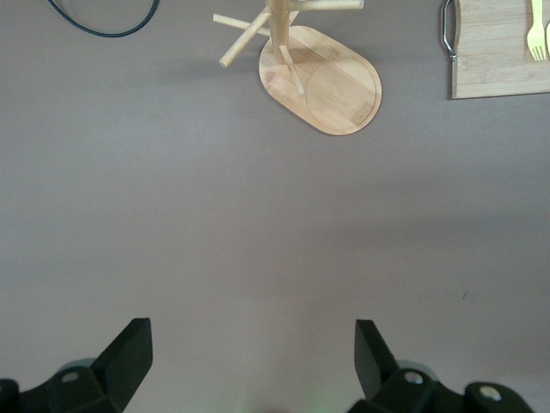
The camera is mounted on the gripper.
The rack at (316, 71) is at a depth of 58.3 cm.
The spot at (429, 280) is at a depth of 64.6 cm.
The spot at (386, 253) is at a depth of 64.0 cm.
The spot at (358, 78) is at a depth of 58.2 cm.
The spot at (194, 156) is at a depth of 62.4 cm.
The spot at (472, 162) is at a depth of 60.7 cm.
